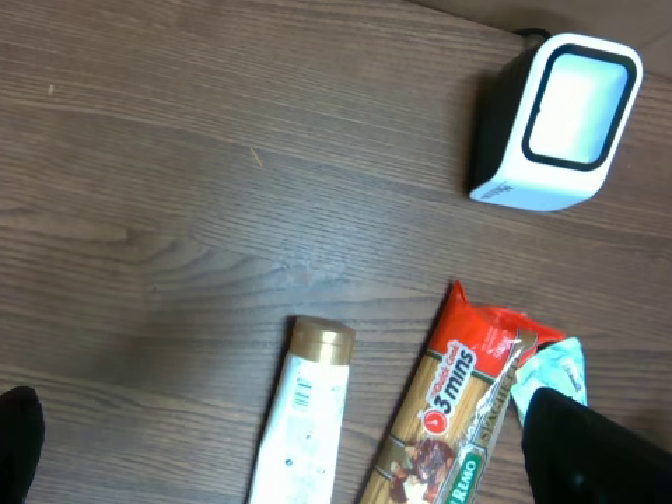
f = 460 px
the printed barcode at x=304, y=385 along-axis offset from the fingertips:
7.6 in
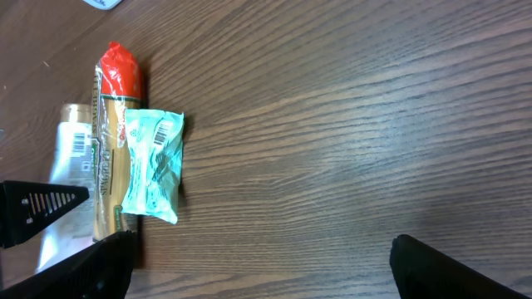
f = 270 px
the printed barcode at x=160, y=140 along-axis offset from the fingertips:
7.8 in
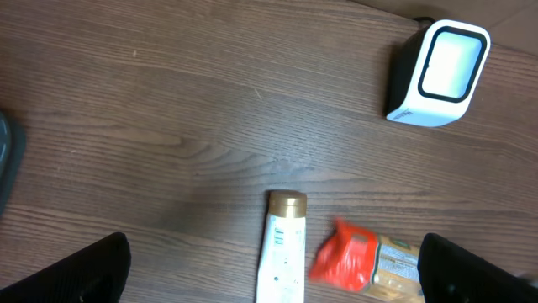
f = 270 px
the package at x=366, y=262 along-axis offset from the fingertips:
7.3 in
